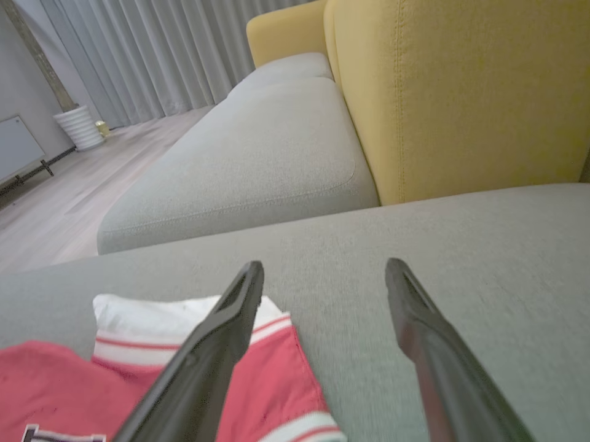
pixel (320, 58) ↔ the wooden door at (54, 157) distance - no wooden door in view
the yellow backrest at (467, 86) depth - 37.1 cm
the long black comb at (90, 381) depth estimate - not in this picture
